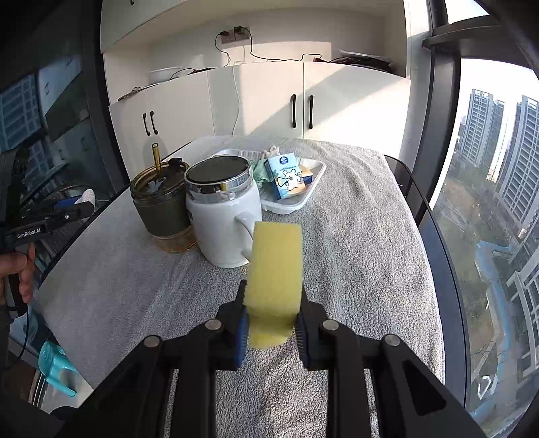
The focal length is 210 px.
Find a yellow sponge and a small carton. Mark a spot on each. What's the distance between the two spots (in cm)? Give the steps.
Yellow sponge: at (274, 270), depth ≈ 9.5 cm
Small carton: at (284, 177), depth ≈ 33.9 cm
Offset across the image ≈ 11.4 cm
Depth offset = 33.9 - 9.5 = 24.4 cm
Distance = √(offset across the image² + depth offset²) = √(11.4² + 24.4²) = 26.9 cm
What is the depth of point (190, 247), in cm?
28.7
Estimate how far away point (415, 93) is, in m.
0.45
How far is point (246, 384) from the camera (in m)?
0.15
